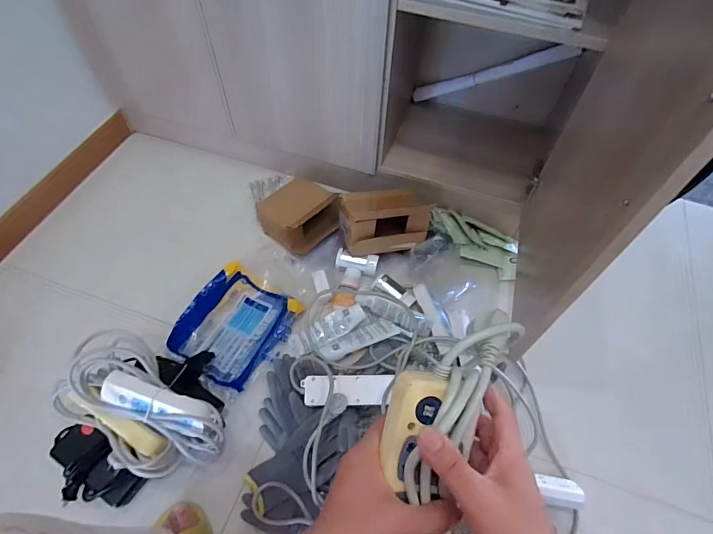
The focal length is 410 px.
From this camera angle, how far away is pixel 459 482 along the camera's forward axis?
0.875 ft

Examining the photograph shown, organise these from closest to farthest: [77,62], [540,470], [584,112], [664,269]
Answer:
[584,112] < [540,470] < [664,269] < [77,62]

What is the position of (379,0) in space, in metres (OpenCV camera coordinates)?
(0.039, -0.448, 0.697)

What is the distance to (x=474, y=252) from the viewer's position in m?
0.982

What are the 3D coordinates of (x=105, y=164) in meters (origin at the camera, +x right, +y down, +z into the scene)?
(-0.704, -0.286, 1.158)

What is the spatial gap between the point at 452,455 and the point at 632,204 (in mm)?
339

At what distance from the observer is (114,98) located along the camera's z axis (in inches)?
45.70

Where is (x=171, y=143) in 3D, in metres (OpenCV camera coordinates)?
(-0.533, -0.356, 1.190)

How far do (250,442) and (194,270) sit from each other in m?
0.559

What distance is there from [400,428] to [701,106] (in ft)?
1.223

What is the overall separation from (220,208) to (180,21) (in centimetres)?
46.8

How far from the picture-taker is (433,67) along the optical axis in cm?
106.8

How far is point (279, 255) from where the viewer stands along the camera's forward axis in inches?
38.99

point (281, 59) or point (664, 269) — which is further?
point (664, 269)

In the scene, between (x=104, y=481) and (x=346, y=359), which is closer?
(x=104, y=481)

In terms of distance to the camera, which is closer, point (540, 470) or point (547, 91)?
point (540, 470)

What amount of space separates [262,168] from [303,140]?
0.189 meters

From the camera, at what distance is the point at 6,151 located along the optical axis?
3.259 ft

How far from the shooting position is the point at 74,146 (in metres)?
1.125

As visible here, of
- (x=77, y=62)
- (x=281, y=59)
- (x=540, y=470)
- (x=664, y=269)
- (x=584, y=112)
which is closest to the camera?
(x=584, y=112)

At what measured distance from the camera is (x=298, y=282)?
3.059ft

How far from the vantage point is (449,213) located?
39.06 inches

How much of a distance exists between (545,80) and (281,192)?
2.317ft
